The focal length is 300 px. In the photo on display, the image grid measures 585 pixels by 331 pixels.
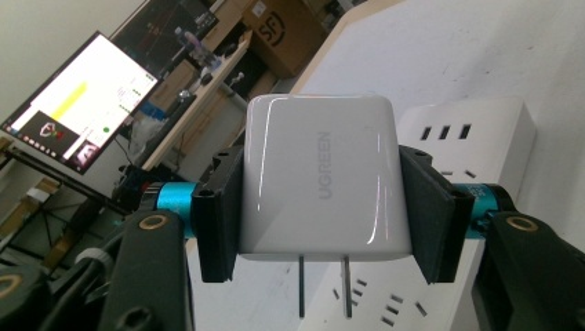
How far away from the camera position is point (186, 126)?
4.448 ft

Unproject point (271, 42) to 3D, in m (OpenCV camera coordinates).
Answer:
(-0.181, -1.025, 2.481)

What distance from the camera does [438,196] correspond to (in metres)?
0.063

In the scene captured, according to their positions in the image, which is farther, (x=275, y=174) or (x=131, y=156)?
(x=131, y=156)

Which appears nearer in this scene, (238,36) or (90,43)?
(90,43)

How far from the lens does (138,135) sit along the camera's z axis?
5.248ft

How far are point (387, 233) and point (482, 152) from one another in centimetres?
14.8

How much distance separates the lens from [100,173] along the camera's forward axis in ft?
8.935

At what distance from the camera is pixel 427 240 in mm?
67

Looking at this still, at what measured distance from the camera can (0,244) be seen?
7.923 ft

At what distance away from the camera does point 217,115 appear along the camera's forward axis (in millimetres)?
1966

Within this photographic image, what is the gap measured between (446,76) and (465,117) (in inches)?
4.15

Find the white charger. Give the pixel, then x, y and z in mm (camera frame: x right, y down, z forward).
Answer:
(318, 178), at (6, 3, 75)

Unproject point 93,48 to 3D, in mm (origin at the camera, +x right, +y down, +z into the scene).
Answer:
(-963, -562, 1432)

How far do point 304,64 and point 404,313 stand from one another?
2.689 metres

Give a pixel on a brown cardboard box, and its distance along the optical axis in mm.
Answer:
(289, 35), 2553 mm

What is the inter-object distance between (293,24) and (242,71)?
23.56 inches

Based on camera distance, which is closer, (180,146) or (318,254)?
(318,254)

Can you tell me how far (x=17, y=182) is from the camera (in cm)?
246.8
